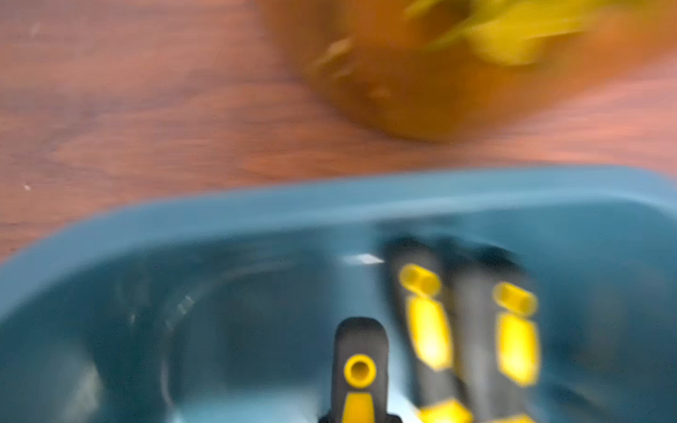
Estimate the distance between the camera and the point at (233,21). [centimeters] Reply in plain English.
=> It's 11.4 cm away.
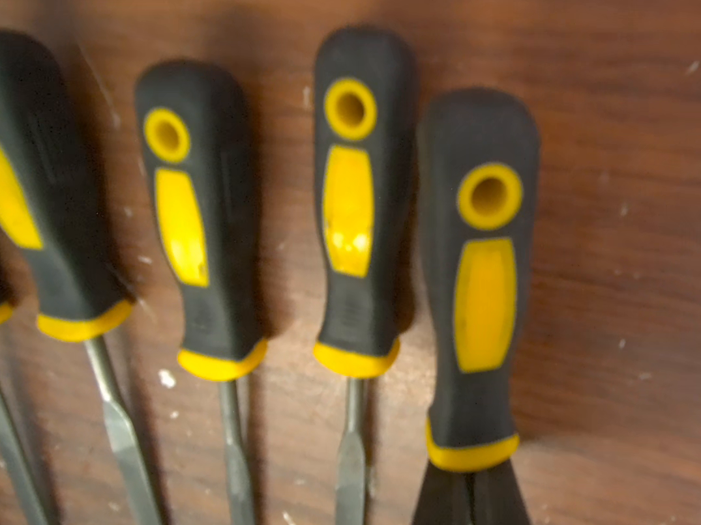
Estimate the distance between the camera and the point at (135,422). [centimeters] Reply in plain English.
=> It's 13.4 cm away.
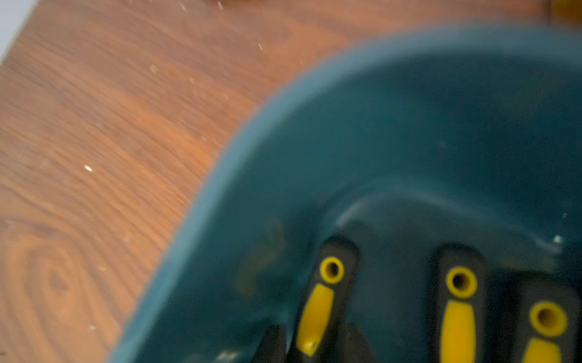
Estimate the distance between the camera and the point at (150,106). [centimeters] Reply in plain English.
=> It's 17.9 cm away.
